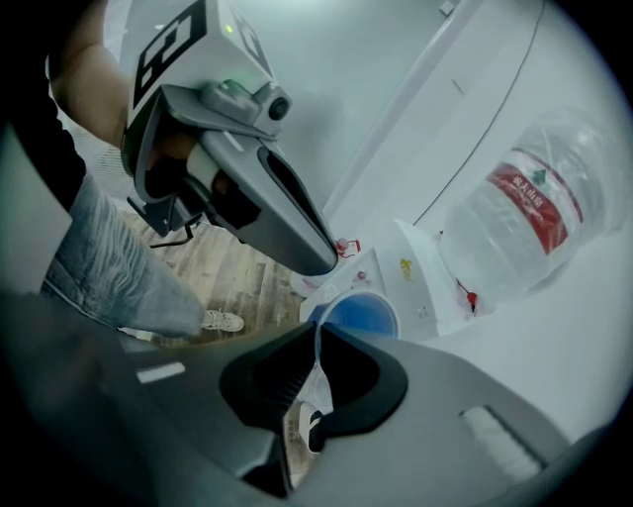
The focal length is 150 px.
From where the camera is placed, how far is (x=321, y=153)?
0.677m

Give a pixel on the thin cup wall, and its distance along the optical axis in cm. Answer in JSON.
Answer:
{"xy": [357, 318], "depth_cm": 13.7}

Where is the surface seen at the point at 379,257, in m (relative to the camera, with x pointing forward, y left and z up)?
(0.380, -0.163, -0.018)

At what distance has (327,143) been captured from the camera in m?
0.631

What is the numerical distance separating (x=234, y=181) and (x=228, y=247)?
1122 mm

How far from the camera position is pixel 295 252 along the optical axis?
79 millimetres

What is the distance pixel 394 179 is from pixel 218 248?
119.5 cm

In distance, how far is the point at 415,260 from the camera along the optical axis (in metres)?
0.274

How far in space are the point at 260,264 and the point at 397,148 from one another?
3.525 ft

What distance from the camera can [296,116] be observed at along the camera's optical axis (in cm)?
54.5

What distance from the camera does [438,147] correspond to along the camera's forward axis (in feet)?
1.548

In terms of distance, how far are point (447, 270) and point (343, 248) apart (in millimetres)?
469

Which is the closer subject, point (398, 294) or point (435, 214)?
point (398, 294)

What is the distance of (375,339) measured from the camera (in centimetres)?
7.6

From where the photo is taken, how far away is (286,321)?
0.874 m

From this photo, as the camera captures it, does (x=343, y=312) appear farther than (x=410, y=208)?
No

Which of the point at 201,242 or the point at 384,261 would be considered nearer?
the point at 384,261

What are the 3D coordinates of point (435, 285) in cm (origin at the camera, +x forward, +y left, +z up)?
(24.5, -23.1, -6.8)
